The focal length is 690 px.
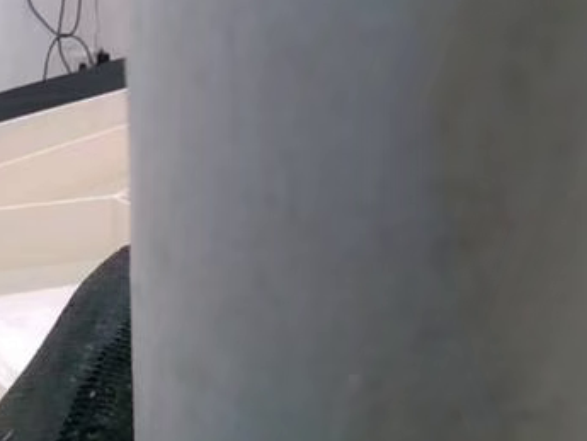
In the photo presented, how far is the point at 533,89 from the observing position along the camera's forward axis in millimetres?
48

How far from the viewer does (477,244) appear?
0.05 metres

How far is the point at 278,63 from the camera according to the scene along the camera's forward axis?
49 mm

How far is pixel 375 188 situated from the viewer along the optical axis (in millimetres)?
51

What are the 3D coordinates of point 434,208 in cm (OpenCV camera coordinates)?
(1.0, -0.1, 5.2)

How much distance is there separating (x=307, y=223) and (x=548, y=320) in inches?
0.82

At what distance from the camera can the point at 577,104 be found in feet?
0.16

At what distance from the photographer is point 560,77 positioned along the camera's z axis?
0.158 ft

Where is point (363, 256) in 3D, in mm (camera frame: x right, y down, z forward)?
(5, 3, 53)

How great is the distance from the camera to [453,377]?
5.7 centimetres

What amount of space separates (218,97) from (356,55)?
11 mm

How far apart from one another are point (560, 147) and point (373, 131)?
13mm

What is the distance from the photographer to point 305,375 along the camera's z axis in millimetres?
58

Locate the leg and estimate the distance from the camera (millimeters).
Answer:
(427, 184), 51 millimeters
